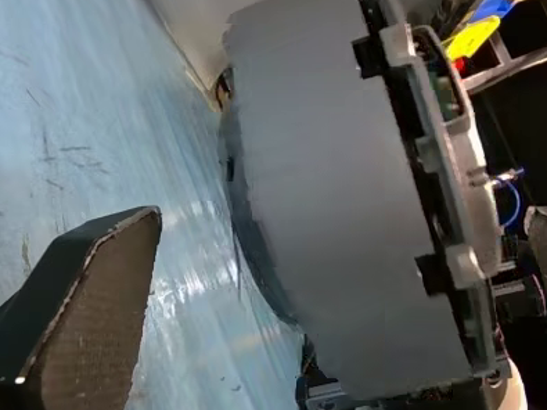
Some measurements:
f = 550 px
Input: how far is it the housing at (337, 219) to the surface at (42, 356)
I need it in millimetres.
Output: Roughly 46 millimetres.
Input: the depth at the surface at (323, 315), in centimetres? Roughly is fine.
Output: Looks like 9 centimetres.
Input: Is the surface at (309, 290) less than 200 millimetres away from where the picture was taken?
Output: yep
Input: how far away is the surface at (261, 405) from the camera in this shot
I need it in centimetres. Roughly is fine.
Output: 43 centimetres from the camera.
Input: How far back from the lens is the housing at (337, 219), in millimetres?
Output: It's roughly 86 millimetres from the lens.
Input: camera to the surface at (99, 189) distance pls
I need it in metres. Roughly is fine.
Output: The camera is 0.28 metres from the surface at (99, 189).
